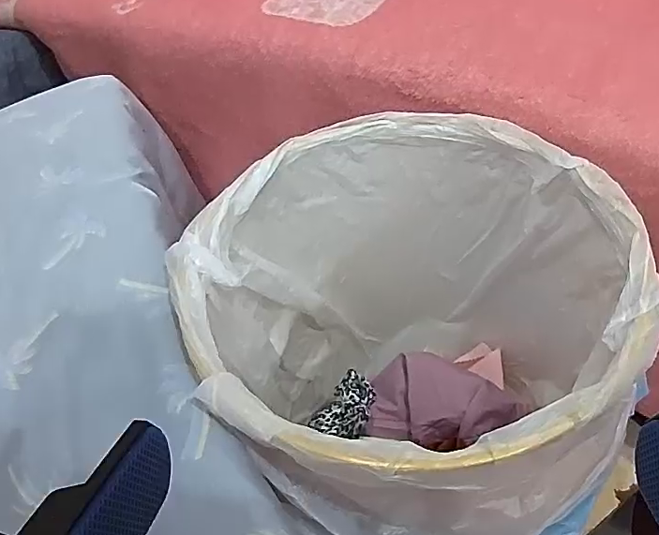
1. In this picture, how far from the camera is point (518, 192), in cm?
That's 35.8 centimeters.
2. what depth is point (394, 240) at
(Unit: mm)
I'd say 425 millimeters.
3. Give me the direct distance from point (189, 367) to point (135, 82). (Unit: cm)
Estimated: 44.8 centimeters.
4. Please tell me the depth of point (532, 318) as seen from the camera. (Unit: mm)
About 399 millimeters from the camera.
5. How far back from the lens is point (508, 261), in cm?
About 39.5 centimeters.
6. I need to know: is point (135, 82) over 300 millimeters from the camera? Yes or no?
yes
